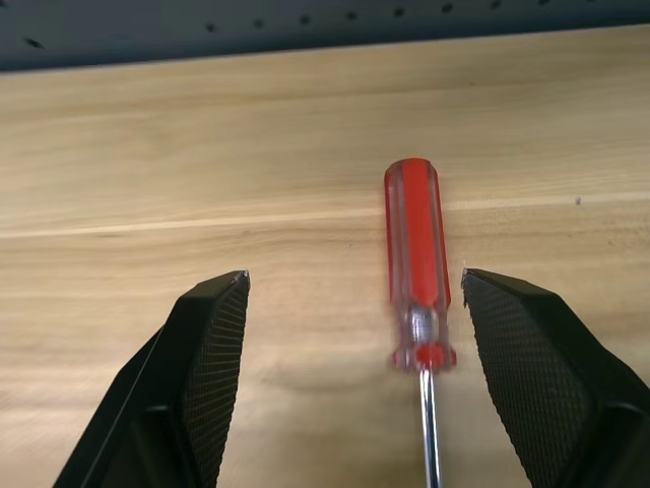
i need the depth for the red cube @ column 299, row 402 no red cube in this image
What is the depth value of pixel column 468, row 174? 0.182 m
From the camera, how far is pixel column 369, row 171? 0.187 m
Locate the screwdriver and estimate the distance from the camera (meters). column 416, row 266, 0.151 m
